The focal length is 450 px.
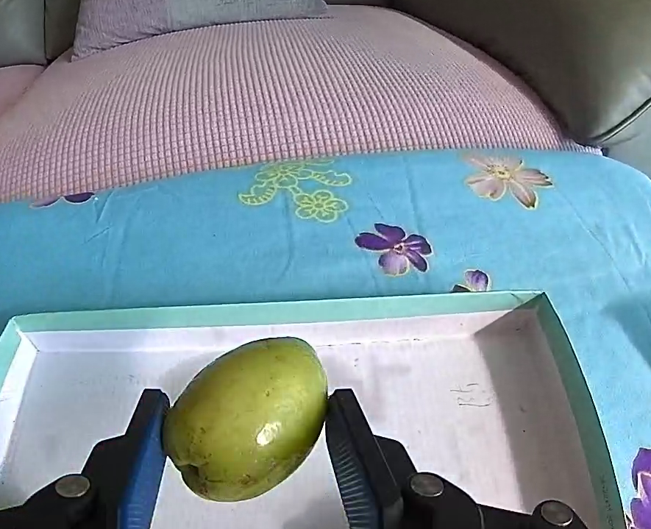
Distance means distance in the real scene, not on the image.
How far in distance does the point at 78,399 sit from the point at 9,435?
45 mm

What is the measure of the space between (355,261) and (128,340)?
0.142 meters

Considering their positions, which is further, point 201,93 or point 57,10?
point 57,10

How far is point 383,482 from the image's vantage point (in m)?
0.078

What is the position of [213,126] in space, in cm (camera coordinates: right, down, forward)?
(-10.2, -13.1, 40.2)

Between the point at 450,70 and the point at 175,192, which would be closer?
the point at 175,192

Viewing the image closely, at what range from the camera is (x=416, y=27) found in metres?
0.618

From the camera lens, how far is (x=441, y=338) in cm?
23.8

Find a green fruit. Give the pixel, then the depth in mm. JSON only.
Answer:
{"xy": [246, 420], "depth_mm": 103}

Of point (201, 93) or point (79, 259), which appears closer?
point (79, 259)

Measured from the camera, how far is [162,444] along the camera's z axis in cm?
10.2

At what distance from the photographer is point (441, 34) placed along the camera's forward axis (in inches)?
23.74

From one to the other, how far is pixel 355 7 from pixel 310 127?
0.463 meters

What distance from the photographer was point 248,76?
0.465 meters

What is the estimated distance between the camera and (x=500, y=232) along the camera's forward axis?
0.995 feet

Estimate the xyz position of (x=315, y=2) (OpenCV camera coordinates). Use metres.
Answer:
(0.000, -0.412, 0.628)

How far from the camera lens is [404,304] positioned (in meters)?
0.224

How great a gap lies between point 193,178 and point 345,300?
0.183 metres
